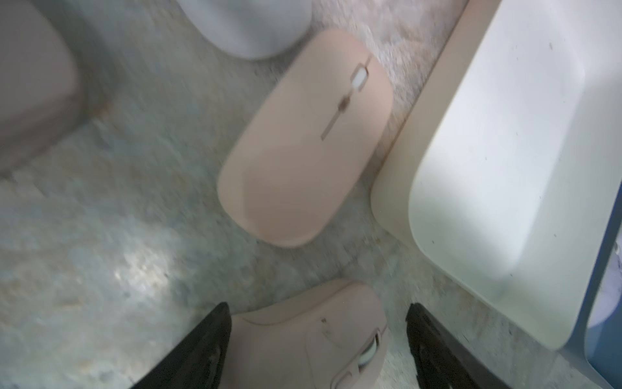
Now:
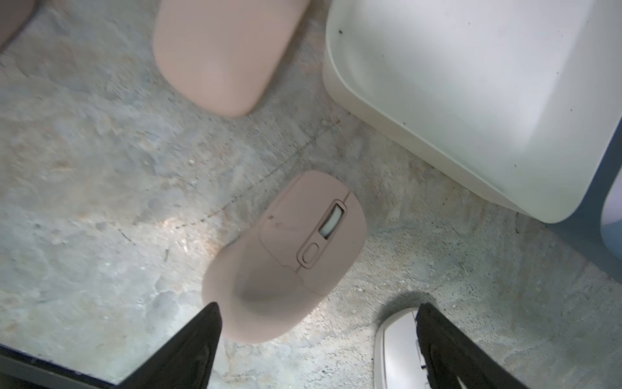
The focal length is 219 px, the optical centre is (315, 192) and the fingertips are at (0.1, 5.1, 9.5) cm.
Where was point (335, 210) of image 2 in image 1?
[374, 342]
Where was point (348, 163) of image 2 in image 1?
[383, 280]
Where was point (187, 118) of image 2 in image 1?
[233, 241]
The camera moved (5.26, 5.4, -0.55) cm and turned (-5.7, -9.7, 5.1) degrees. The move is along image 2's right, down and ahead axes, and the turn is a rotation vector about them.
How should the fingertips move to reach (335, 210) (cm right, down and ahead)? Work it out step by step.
Same point in image 1: (374, 342)
Lens distortion: small
With the camera's turn undone = (374, 342) rotated by (5.7, 9.7, -5.1) degrees = (424, 313)
Disparity in y = 313 - 210 = 103 px
Pixels from centre = 313 - 192 = 121 px
Depth = (focal length × move down - pixels from centre × move ahead) / disparity = (219 × 5.4 - 121 × (-0.55)) / 103 = (1182.6 - (-66.55)) / 103 = 1249.15 / 103 = 12.1 cm
Right of the camera = (x - centre x) × depth / focal length = (335 - 315) × 12.1 / 219 = 1.1 cm
Down from the camera = (y - centre y) × depth / focal length = (210 - 192) × 12.1 / 219 = 1.0 cm
From the fingertips = (right, down, depth) - fingertips = (1.1, 1.0, 12.1) - (0.1, 5.1, 9.5) = (1.0, -4.1, 2.6) cm
Between the fingers? no
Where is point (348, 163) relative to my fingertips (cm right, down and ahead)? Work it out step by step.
Same point in image 1: (383, 280)
Lens distortion: small, but non-square pixels can throw off triangulation
Estimated depth ≈ 14.8 cm
Right of the camera = (x - centre x) × depth / focal length = (348 - 315) × 14.8 / 219 = 2.2 cm
Down from the camera = (y - centre y) × depth / focal length = (163 - 192) × 14.8 / 219 = -2.0 cm
From the fingertips = (right, down, depth) - fingertips = (2.2, -2.0, 14.8) - (0.1, 5.1, 9.5) = (2.1, -7.1, 5.3) cm
Between the fingers? no
